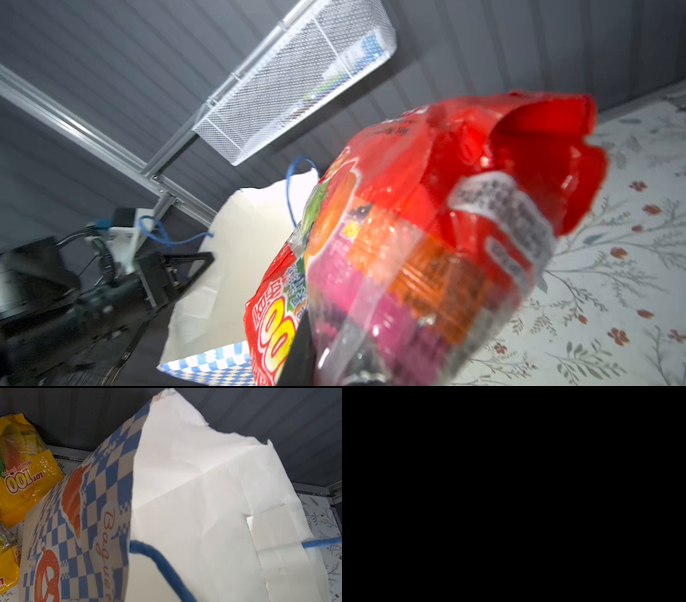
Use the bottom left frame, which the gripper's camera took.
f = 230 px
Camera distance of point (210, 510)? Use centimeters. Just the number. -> 26.4
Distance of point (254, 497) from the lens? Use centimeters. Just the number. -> 27.3
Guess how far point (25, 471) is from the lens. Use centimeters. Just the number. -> 35.9
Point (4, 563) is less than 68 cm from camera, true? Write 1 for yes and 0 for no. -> 1
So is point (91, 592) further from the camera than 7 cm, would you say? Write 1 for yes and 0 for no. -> 1
